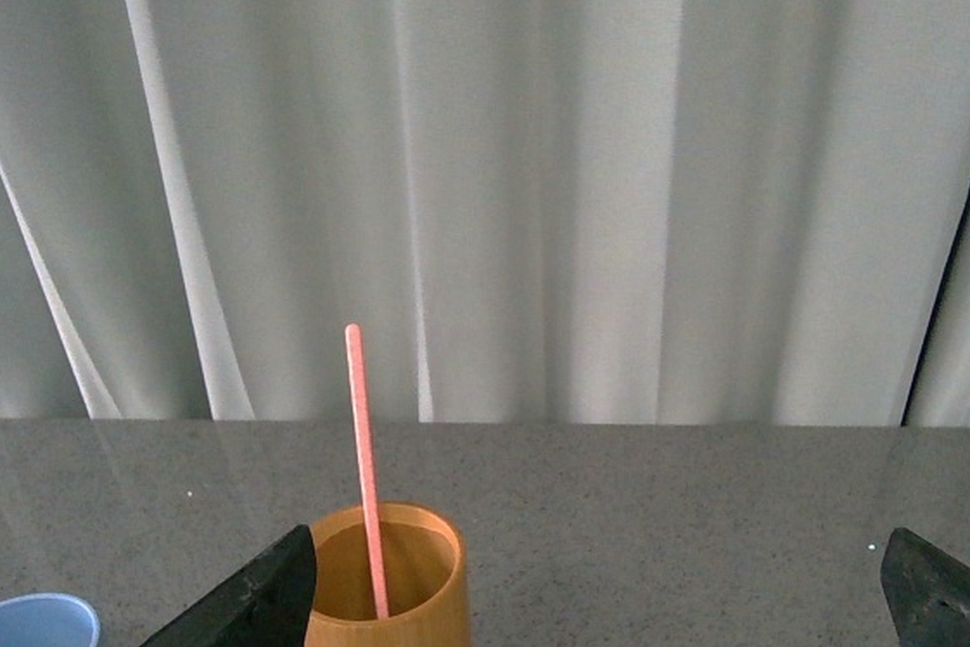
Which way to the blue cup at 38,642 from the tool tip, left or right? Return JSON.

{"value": "left"}

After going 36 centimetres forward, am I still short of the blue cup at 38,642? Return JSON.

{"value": false}

